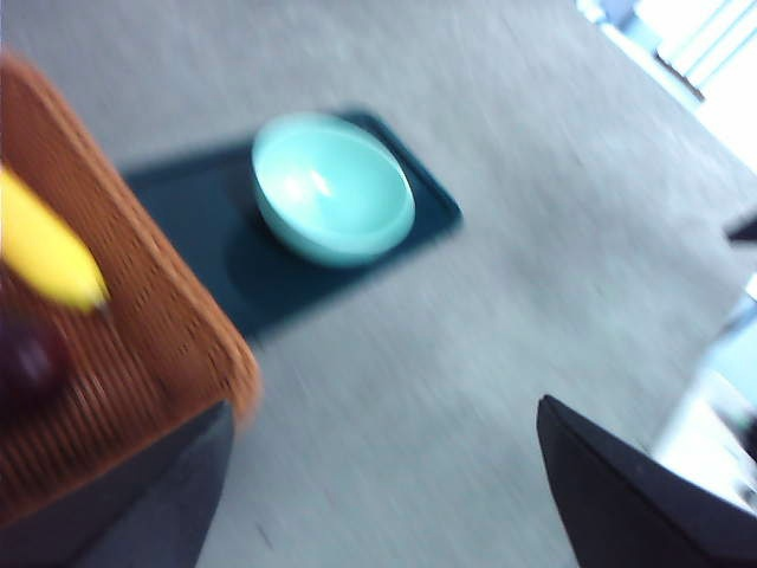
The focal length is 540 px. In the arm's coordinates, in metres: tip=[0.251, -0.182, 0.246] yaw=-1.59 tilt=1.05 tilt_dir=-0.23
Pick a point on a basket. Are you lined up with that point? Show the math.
Basket: at (142, 355)
Spot straight below the gripper: below the picture
Offset right in the picture ≈ -0.081 m
Offset up in the picture ≈ 0.111 m
Picture right, in the arm's axes = (cos(yaw), sin(yaw)) = (cos(-1.59), sin(-1.59)) = (-0.019, -1.000)
Picture up, in the arm's axes = (-sin(yaw), cos(yaw)) = (1.000, -0.019)
Move = offset right × picture right + offset up × picture up = -0.081 × (-0.019, -1.000) + 0.111 × (1.000, -0.019) = (0.113, 0.079) m
Target = tip + move = (0.251, -0.182) + (0.113, 0.079) = (0.364, -0.103) m
Distance to move = √(0.113² + 0.079²) = 0.138 m
Lined up (within 0.02 m)? 0.138 ≥ 0.02, so no
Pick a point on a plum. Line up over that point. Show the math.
Plum: at (27, 360)
Spot straight below the gripper: below the picture
Offset right in the picture ≈ -0.120 m
Offset up in the picture ≈ 0.072 m
Picture right, in the arm's axes = (cos(yaw), sin(yaw)) = (cos(-1.59), sin(-1.59)) = (-0.019, -1.000)
Picture up, in the arm's axes = (-sin(yaw), cos(yaw)) = (1.000, -0.019)
Move = offset right × picture right + offset up × picture up = -0.120 × (-0.019, -1.000) + 0.072 × (1.000, -0.019) = (0.074, 0.119) m
Target = tip + move = (0.251, -0.182) + (0.074, 0.119) = (0.325, -0.063) m
Distance to move = √(0.074² + 0.119²) = 0.140 m
Lined up to begin with (within 0.02 m)? 0.140 ≥ 0.02, so no
